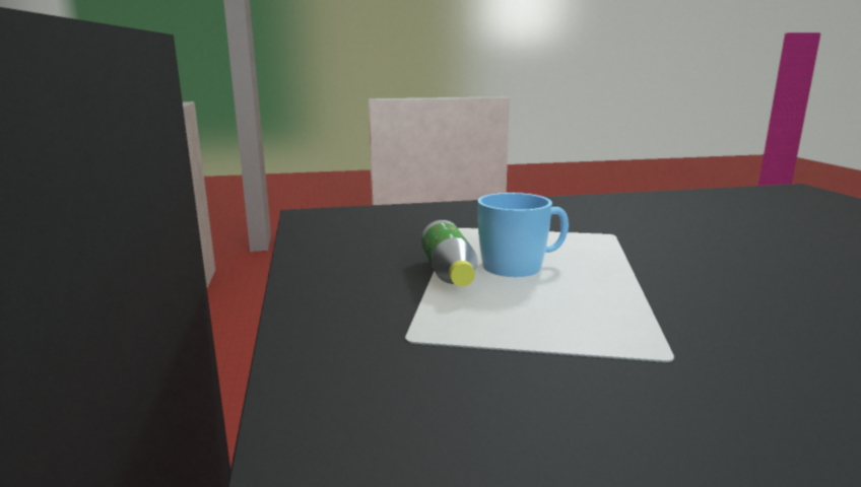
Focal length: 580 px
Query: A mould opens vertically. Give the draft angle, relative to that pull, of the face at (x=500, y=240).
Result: 4°
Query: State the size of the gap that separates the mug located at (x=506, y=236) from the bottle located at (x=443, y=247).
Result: 0.6 inches
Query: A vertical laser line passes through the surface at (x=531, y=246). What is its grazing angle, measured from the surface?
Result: 5°
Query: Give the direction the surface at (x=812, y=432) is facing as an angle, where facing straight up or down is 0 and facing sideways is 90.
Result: 0°
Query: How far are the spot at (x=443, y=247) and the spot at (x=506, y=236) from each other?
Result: 3.4 inches
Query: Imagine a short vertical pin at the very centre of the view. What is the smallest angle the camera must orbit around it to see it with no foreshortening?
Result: 18°
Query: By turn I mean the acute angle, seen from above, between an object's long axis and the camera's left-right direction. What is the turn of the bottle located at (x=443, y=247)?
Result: 80°
